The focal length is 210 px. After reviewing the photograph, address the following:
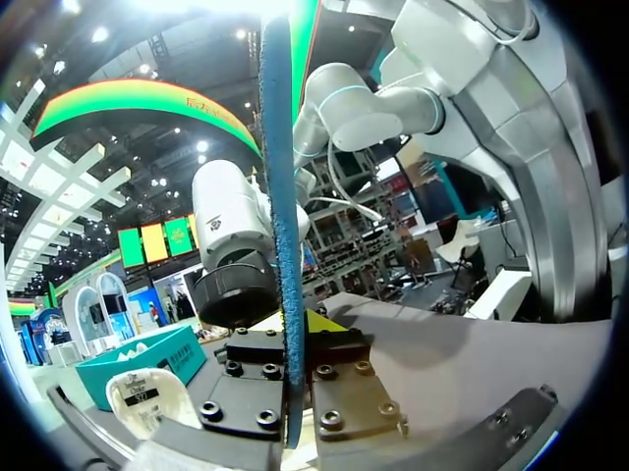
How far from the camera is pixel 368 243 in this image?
2532 mm

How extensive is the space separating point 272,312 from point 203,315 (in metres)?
0.071

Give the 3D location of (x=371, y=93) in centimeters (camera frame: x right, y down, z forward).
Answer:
(12.5, -27.2, 32.0)

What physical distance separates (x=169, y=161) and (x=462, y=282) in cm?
700.8

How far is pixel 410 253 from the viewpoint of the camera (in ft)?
8.747

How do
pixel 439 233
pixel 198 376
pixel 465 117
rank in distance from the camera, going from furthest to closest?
pixel 439 233
pixel 198 376
pixel 465 117

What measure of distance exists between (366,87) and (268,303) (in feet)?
1.327

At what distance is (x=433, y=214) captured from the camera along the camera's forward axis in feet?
14.140

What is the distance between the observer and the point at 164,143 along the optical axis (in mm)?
4219

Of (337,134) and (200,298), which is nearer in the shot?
(200,298)

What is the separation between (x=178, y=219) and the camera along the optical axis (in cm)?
639.1

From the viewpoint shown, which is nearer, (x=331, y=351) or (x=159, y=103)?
(x=331, y=351)

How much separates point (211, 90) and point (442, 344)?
5.653 meters

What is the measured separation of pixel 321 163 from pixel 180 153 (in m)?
4.674

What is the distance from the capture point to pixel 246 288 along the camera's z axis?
151 mm

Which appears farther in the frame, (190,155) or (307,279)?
(190,155)

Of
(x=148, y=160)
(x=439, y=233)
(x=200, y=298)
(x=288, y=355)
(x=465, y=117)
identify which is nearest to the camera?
(x=288, y=355)

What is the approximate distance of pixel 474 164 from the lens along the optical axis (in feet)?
1.204

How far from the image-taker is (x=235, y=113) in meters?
4.668

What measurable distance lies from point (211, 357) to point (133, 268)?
7251 millimetres

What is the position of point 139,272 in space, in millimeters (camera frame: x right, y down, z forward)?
(-5670, 1273, 5252)

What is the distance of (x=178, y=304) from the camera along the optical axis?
552.2cm

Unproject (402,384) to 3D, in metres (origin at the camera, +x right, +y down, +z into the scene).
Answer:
(0.127, 0.199, 0.202)
